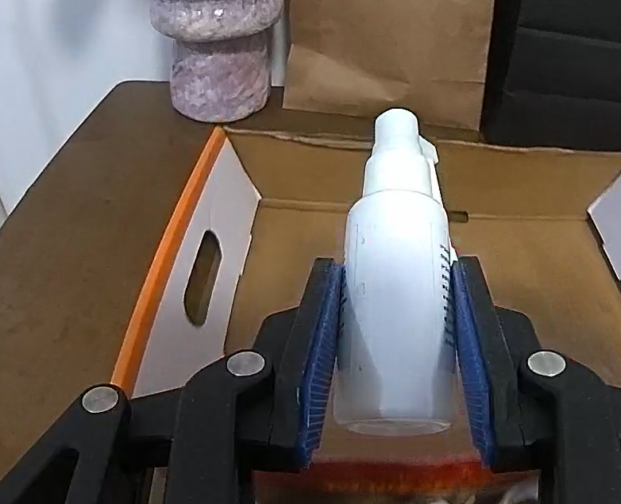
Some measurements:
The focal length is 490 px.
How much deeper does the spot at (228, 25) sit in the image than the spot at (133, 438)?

12.4 in

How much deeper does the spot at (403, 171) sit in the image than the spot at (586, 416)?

2.7 in

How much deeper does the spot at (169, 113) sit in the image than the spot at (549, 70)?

4.1 in

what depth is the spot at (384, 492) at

9.0 in

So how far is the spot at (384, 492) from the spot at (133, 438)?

7.5 in

